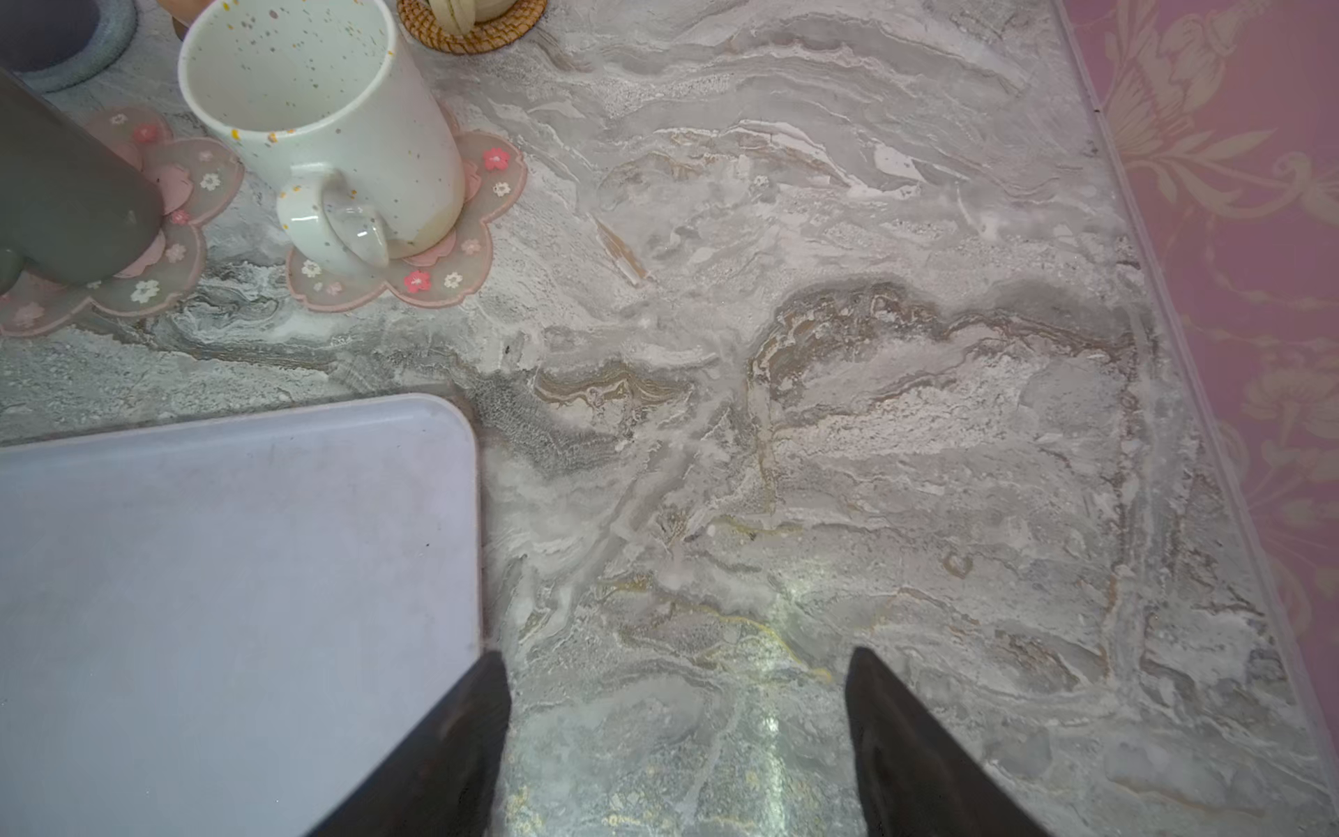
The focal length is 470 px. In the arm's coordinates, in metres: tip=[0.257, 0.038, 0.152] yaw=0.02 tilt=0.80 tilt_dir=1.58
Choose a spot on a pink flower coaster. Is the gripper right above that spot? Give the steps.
Pink flower coaster: pixel (192, 167)
Where the gripper would land: (667, 622)
Offset right in the picture ≈ -0.302 m
Offset up in the picture ≈ 0.255 m
Picture right, in the arm's axes = (cos(yaw), sin(yaw)) = (cos(0.02), sin(0.02)) = (1.000, 0.020)
Picture up, in the arm's axes = (-sin(yaw), cos(yaw)) = (-0.020, 1.000)
Move = offset right * picture right + offset up * picture up = -0.302 * (1.000, 0.020) + 0.255 * (-0.020, 1.000) = (-0.307, 0.249) m
New position = tip + move = (0.257, 0.038) + (-0.307, 0.249) = (-0.050, 0.287) m
Length of the move = sqrt((-0.307)^2 + 0.249^2) = 0.395 m
Lined up (within 0.02 m)? 0.395 >= 0.02, so no
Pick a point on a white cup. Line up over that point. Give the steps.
White cup: pixel (300, 79)
Where the gripper would land: (667, 622)
Offset right in the picture ≈ -0.188 m
Offset up in the picture ≈ 0.248 m
Picture right, in the arm's axes = (cos(yaw), sin(yaw)) = (cos(0.02), sin(0.02)) = (1.000, 0.020)
Picture up, in the arm's axes = (-sin(yaw), cos(yaw)) = (-0.020, 1.000)
Move = offset right * picture right + offset up * picture up = -0.188 * (1.000, 0.020) + 0.248 * (-0.020, 1.000) = (-0.193, 0.244) m
New position = tip + move = (0.257, 0.038) + (-0.193, 0.244) = (0.064, 0.282) m
Length of the move = sqrt((-0.193)^2 + 0.244^2) = 0.311 m
Lined up before moving (within 0.02 m)? 0.311 >= 0.02, so no
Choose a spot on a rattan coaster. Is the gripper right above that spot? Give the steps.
Rattan coaster: pixel (495, 33)
Where the gripper would land: (667, 622)
Offset right in the picture ≈ -0.118 m
Offset up in the picture ≈ 0.357 m
Picture right, in the arm's axes = (cos(yaw), sin(yaw)) = (cos(0.02), sin(0.02)) = (1.000, 0.020)
Picture up, in the arm's axes = (-sin(yaw), cos(yaw)) = (-0.020, 1.000)
Move = offset right * picture right + offset up * picture up = -0.118 * (1.000, 0.020) + 0.357 * (-0.020, 1.000) = (-0.125, 0.355) m
New position = tip + move = (0.257, 0.038) + (-0.125, 0.355) = (0.132, 0.393) m
Length of the move = sqrt((-0.125)^2 + 0.355^2) = 0.376 m
Lined up (within 0.02 m)? 0.376 >= 0.02, so no
